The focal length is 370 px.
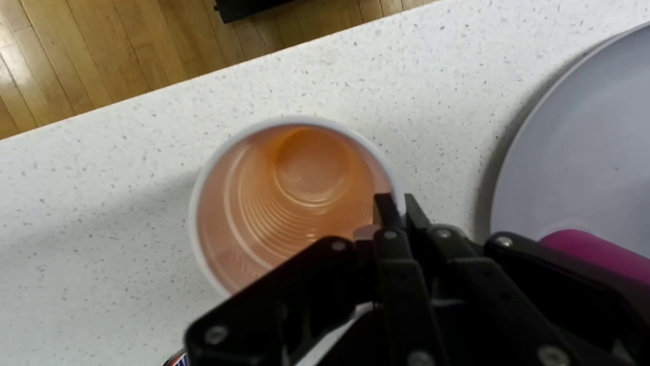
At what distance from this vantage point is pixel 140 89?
108.1cm

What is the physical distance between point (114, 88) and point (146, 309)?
98.7 cm

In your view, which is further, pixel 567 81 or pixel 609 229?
pixel 609 229

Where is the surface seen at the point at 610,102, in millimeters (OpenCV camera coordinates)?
(198, -53, 260)

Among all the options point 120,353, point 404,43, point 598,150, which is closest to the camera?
point 404,43

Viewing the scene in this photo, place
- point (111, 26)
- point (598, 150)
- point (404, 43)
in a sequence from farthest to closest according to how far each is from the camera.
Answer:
point (111, 26) → point (598, 150) → point (404, 43)

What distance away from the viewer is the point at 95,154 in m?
0.260

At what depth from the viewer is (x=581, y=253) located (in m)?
0.251

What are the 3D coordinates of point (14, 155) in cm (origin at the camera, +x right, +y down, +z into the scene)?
(-21.9, -1.6, 25.8)

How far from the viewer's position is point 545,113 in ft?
0.838

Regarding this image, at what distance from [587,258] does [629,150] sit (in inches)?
3.59

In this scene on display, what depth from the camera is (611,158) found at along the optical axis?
0.271 m

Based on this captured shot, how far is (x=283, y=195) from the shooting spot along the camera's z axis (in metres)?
0.246

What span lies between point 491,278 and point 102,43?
1.234 meters

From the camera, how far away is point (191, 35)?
1.045 metres

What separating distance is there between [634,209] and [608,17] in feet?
0.471

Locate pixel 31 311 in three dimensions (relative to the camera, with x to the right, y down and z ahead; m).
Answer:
(-0.233, 0.104, 0.291)

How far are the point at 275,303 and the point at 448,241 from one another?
6.0cm

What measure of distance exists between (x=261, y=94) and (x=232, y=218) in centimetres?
9.8

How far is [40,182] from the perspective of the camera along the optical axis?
0.264 meters

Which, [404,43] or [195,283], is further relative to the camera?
[195,283]

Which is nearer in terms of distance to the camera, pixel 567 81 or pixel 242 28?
pixel 567 81

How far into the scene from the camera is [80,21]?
1.026m
